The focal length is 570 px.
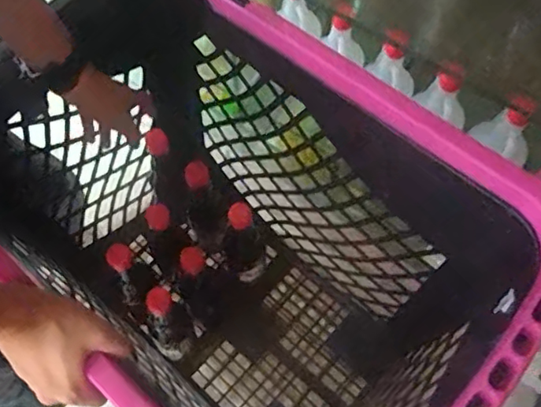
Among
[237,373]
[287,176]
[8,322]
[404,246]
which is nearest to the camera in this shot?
[8,322]

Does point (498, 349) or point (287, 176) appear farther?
point (287, 176)

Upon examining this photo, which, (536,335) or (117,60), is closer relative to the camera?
(536,335)

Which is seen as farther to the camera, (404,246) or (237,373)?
(237,373)

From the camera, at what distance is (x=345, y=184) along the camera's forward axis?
2.244 feet

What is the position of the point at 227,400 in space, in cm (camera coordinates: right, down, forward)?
(-6.8, 30.2, 85.8)

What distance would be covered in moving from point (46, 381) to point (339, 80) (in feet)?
1.242

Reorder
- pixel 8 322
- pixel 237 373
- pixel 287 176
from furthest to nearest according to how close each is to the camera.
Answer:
pixel 237 373
pixel 287 176
pixel 8 322

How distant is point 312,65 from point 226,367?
51.3 centimetres

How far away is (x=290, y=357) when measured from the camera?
89.9cm

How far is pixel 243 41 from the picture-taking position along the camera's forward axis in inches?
25.12

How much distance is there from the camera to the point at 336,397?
867mm

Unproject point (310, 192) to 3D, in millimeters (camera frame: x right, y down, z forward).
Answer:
(50, -12, 753)

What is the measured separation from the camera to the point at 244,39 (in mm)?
634

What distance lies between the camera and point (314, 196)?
2.472ft

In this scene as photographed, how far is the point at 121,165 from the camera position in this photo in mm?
841

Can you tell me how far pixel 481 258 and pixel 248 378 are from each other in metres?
0.434

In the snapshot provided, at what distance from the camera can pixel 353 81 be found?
1.832ft

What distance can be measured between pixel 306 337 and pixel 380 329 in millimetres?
115

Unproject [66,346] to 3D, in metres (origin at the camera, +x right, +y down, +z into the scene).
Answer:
(-0.159, 0.112, 0.427)

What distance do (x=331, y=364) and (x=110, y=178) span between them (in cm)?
44.6

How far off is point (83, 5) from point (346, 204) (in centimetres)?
42.5

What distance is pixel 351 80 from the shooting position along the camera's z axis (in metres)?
0.558
